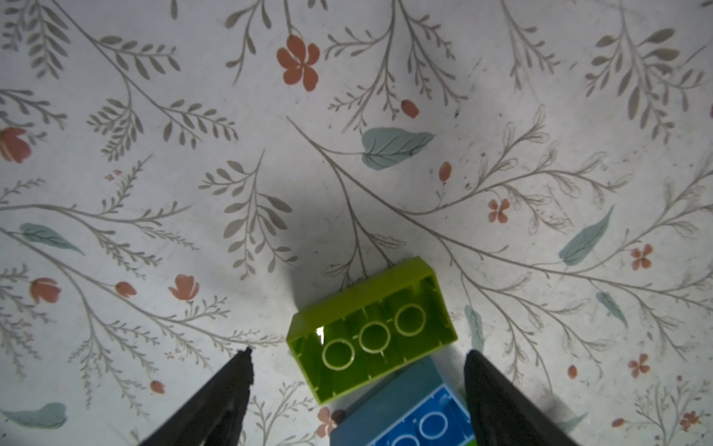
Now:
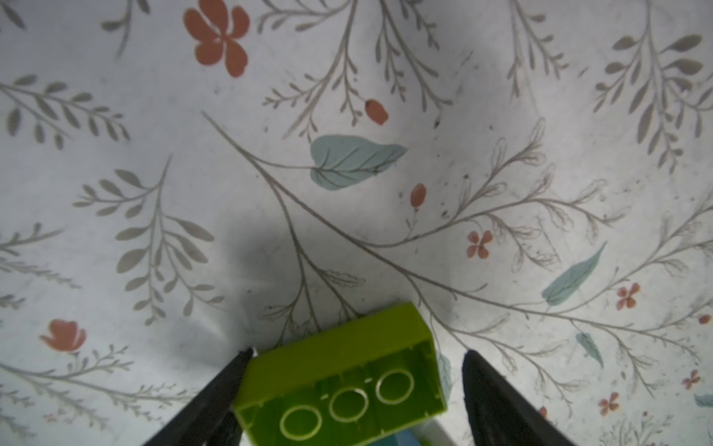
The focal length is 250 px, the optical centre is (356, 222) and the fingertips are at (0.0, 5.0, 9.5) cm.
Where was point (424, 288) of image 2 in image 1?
[454, 249]
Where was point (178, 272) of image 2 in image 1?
[266, 237]
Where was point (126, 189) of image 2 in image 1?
[233, 175]
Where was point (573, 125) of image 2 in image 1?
[570, 108]
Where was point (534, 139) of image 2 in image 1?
[537, 121]
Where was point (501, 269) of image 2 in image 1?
[519, 232]
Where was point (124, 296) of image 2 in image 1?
[227, 256]
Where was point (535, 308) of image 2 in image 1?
[554, 267]
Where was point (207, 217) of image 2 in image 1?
[287, 193]
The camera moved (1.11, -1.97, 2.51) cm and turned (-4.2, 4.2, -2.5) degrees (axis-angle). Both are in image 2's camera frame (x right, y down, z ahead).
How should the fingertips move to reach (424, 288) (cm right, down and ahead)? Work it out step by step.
In image 1: (454, 249)
Lens distortion: small
Without the rotation = (454, 249) rotated by (4.2, -4.2, 2.5) degrees = (432, 234)
Disparity in y = 234 - 288 = -54 px
Pixels from centre = 234 - 222 = 12 px
Depth = (focal length * move down - pixels from centre * move ahead) / disparity = (250 * (-1.97) - 12 * 2.51) / (-54) = (-492.5 - 30.12) / (-54) = -522.62 / (-54) = 9.7 cm
Right of the camera ~ 2.7 cm
Down from the camera ~ 2.4 cm
From the fingertips = (right, down, depth) - fingertips = (2.7, 2.4, 9.7) - (0.0, 5.0, 9.5) = (2.7, -2.6, 0.2) cm
Is that point where the fingertips would close? no
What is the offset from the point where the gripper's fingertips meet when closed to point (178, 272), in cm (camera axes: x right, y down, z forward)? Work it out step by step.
In image 1: (266, 237)
Lens distortion: small
Without the rotation = (266, 237) rotated by (4.2, -4.2, 2.5) degrees = (245, 214)
Disparity in x = 245 - 178 = 67 px
Pixels from centre = 245 - 356 = -111 px
Depth = (focal length * move right - pixels from centre * move ahead) / disparity = (250 * 1.11 - (-111) * 2.51) / 67 = (277.5 - (-278.61)) / 67 = 556.11 / 67 = 8.3 cm
Right of the camera = (x - centre x) * depth / focal length = (178 - 356) * 8.3 / 250 = -5.9 cm
Down from the camera = (y - centre y) * depth / focal length = (272 - 222) * 8.3 / 250 = 1.7 cm
From the fingertips = (right, down, depth) - fingertips = (-5.9, 1.7, 8.3) - (0.0, 5.0, 9.5) = (-5.9, -3.3, -1.2) cm
Is that point where the fingertips would close? no
